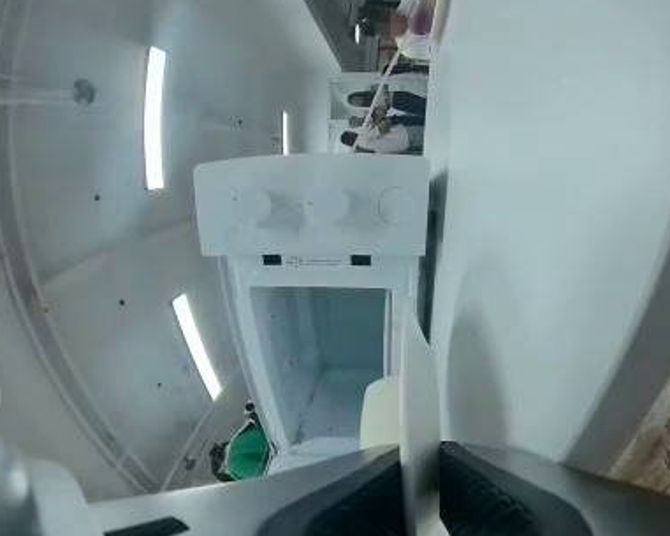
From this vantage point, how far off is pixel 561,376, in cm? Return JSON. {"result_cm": 4.7}
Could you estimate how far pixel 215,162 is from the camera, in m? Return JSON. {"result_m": 0.273}
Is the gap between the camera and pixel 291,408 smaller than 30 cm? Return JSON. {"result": false}
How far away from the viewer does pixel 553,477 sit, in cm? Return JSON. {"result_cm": 4.4}
